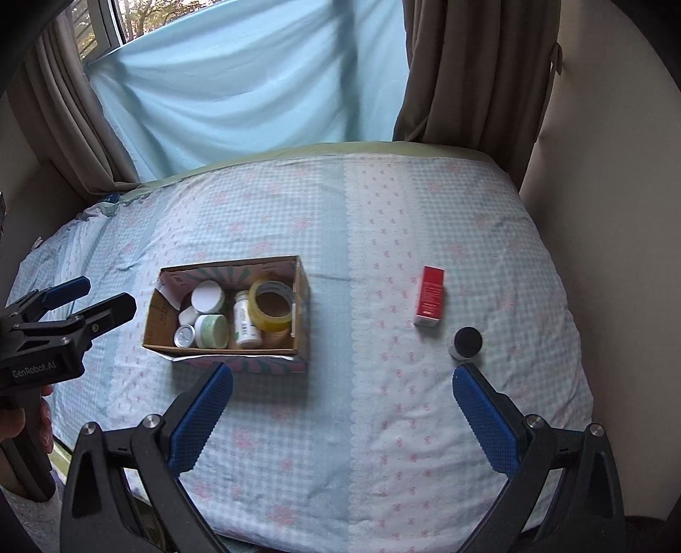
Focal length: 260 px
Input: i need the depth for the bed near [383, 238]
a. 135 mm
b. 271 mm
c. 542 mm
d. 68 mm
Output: c. 542 mm
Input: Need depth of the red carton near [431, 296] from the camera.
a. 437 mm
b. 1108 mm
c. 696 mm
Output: a. 437 mm
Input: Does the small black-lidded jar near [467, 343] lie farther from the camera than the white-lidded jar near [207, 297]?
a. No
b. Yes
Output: a. No
